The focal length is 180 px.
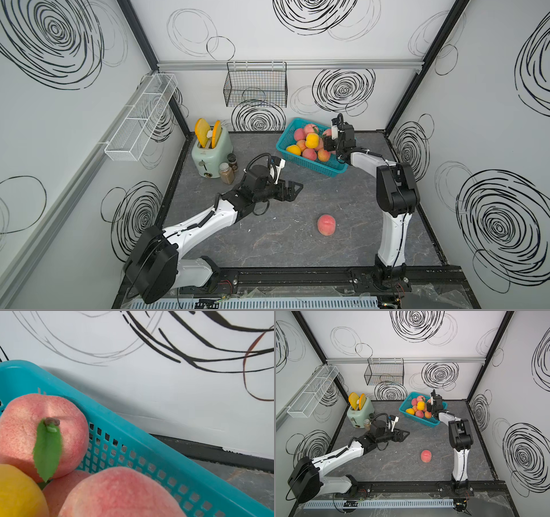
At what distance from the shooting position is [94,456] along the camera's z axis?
0.21 meters

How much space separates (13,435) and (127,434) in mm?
93

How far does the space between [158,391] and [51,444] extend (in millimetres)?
196

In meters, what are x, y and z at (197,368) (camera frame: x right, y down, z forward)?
(0.084, -0.059, 0.272)

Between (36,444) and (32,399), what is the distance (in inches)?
1.64

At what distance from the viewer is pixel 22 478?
10.6 centimetres

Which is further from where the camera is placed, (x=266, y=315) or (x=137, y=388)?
(x=137, y=388)

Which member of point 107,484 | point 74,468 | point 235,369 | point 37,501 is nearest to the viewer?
point 107,484

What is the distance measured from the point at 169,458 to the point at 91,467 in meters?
0.11

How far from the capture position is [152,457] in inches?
6.30

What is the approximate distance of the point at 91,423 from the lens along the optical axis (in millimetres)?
189

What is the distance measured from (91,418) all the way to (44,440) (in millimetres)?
55

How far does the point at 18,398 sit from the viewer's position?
14.4 centimetres

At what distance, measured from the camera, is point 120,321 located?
0.791ft

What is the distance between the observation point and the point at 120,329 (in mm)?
246

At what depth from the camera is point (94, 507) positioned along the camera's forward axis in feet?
0.22

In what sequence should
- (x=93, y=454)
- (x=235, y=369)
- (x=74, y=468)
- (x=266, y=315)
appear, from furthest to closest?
1. (x=235, y=369)
2. (x=266, y=315)
3. (x=93, y=454)
4. (x=74, y=468)

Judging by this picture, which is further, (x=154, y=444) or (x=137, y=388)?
(x=137, y=388)

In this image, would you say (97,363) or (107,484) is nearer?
(107,484)

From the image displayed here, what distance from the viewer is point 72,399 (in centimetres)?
18.7

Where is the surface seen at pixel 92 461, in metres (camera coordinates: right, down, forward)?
(-0.055, 0.055, 0.212)

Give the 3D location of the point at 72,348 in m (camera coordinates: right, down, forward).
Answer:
(-0.095, -0.088, 0.264)

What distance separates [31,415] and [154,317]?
18.2 centimetres
